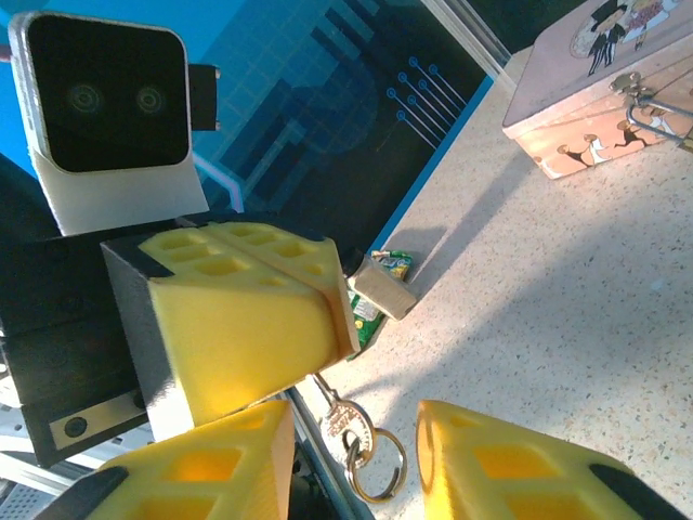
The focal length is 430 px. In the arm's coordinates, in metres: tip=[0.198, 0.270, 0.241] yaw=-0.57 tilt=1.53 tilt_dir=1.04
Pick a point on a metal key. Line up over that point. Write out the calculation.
Metal key: pixel (349, 415)
Where the gripper would land: (354, 421)
Gap right in the picture ≈ 0.002 m
Gap up in the picture ≈ -0.001 m
Picture right, in the arm's axes = (cos(yaw), sin(yaw)) = (cos(-0.57), sin(-0.57)) = (0.842, -0.540)
Picture up, in the arm's axes = (-sin(yaw), cos(yaw)) = (0.540, 0.842)
Move = gap right × picture right + gap up × picture up = 0.002 × (0.842, -0.540) + (-0.001) × (0.540, 0.842) = (0.001, -0.002) m
Goal = tip + move = (0.198, 0.270) + (0.001, -0.002) = (0.199, 0.268) m
Distance to move = √(0.001² + (-0.002)²) = 0.002 m
Already lined up (within 0.02 m)? 0.002 < 0.02, so yes
